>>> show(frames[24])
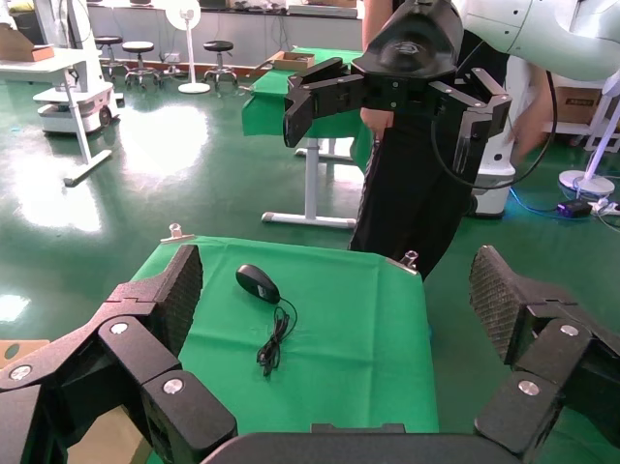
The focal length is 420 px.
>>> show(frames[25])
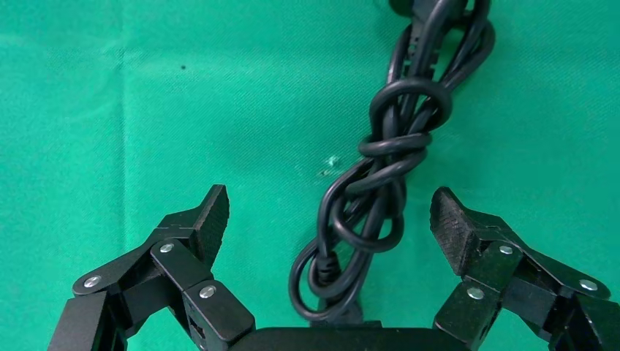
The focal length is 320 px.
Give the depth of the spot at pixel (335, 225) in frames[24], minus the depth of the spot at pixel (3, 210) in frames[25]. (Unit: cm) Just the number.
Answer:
206
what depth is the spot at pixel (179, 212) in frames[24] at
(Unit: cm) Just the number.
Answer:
239
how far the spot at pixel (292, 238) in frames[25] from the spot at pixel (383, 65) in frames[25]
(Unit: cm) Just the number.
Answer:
12
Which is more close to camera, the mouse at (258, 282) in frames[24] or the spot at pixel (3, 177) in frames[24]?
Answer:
mouse at (258, 282) in frames[24]
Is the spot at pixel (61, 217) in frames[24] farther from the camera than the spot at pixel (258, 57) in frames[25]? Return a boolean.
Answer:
true
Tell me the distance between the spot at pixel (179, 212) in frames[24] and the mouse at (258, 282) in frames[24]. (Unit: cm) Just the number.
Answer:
174
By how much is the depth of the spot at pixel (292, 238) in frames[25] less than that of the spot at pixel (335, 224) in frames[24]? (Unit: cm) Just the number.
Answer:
208
